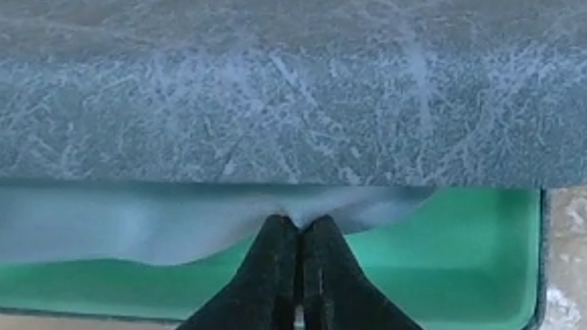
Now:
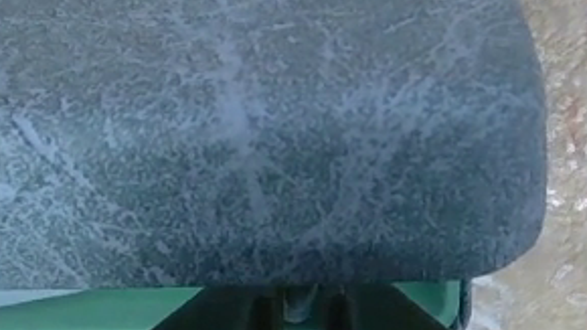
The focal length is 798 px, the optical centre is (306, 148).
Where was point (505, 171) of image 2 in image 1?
out of view
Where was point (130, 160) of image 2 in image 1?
[345, 86]
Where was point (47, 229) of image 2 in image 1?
[279, 135]
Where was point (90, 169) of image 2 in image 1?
[317, 90]
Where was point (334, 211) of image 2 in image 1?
[476, 129]
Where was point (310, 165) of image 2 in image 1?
[464, 94]
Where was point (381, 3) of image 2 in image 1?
[506, 10]
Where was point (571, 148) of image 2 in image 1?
out of view
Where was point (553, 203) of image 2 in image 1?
out of view
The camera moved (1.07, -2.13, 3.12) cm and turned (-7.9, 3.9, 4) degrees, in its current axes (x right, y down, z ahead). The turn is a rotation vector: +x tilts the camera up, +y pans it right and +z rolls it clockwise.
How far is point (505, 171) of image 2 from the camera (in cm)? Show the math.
Match in image 1: out of view, so can't triangulate
Depth: about 6.1 cm
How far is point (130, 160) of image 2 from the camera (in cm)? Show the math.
Match in image 1: (345, 86)
Lens distortion: small
With the camera's turn undone = (345, 86) rotated by (7.9, -3.9, -4) degrees = (282, -27)
Parallax in y = -27 - 160 = -187 px
Pixels from centre = -27 - 148 = -175 px
Depth = (focal length * move down - pixels from centre * move ahead) / parallax = (798 * (-2.13) - (-175) * 3.12) / (-187) = (-1699.74 - (-546)) / (-187) = -1153.74 / (-187) = 6.2 cm
